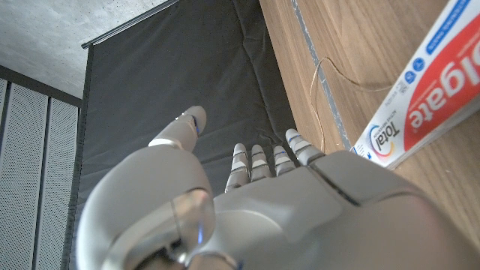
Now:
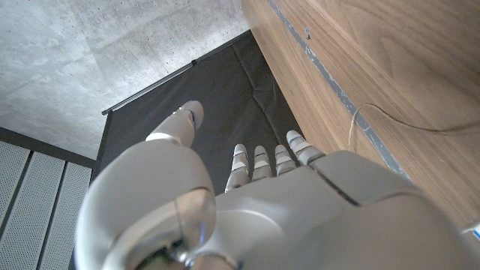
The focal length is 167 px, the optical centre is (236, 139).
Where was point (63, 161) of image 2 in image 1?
[46, 97]
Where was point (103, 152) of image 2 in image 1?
[89, 92]
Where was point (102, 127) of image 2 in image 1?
[84, 63]
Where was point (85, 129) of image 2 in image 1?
[65, 63]
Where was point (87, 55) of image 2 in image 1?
out of view
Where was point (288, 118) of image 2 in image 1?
[273, 70]
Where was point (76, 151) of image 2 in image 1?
[59, 88]
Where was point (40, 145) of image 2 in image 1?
[17, 77]
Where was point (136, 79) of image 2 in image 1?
[117, 9]
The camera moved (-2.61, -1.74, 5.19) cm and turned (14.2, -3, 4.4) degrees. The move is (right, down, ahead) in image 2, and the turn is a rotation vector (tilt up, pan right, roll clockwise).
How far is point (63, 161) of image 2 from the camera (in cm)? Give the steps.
Match in image 1: (46, 97)
Lens distortion: small
With the camera's turn undone = (46, 97) rotated by (-14.2, 3, -4.4) degrees = (67, 153)
Disparity in y = 153 − 161 = -8 px, too small to triangulate
Depth by eye ≈ 119.9 cm
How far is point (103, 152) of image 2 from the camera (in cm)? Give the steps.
Match in image 1: (89, 92)
Lens distortion: small
With the camera's turn undone = (89, 92) rotated by (-14.2, 3, -4.4) degrees = (106, 146)
Disparity in y = 146 − 152 = -6 px, too small to triangulate
Depth by eye ≈ 77.7 cm
